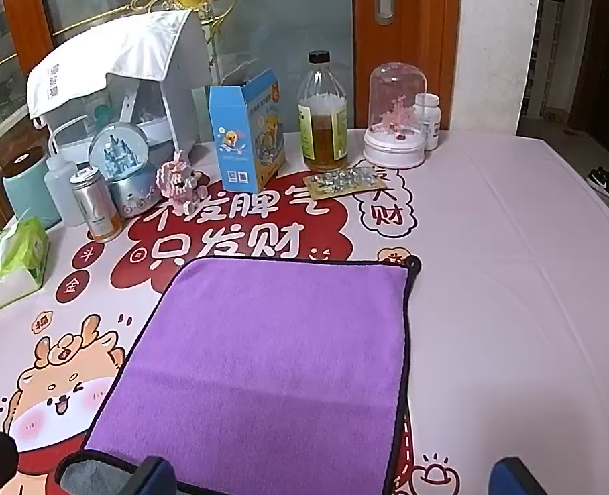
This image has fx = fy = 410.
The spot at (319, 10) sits 70.3 cm from the camera.
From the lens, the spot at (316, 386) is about 36.0 cm away.
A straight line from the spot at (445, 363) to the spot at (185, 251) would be 35.8 cm long.
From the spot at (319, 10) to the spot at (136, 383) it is 70.7 cm.
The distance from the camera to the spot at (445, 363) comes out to 37.1 cm.
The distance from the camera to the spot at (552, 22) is 234.6 cm.
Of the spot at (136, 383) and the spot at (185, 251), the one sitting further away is the spot at (185, 251).
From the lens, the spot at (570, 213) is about 56.1 cm away.
